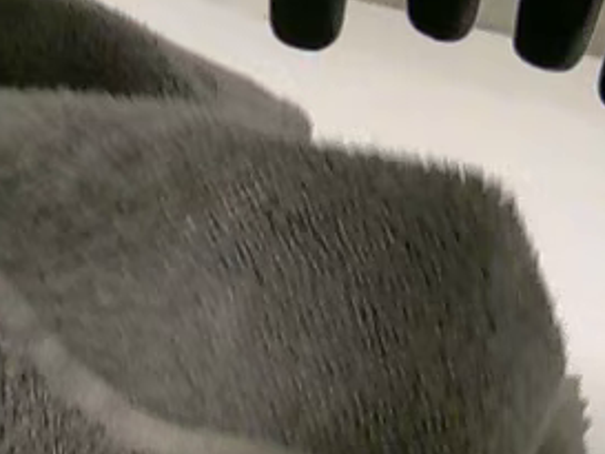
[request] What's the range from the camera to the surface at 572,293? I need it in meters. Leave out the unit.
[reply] 0.405
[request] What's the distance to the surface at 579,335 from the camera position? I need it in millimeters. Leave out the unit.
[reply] 376
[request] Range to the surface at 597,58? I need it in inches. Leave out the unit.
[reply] 29.6
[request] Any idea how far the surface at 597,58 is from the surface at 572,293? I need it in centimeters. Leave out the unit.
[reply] 40.7
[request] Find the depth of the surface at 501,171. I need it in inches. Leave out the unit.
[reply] 20.5
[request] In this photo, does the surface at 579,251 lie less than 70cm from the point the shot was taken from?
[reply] yes
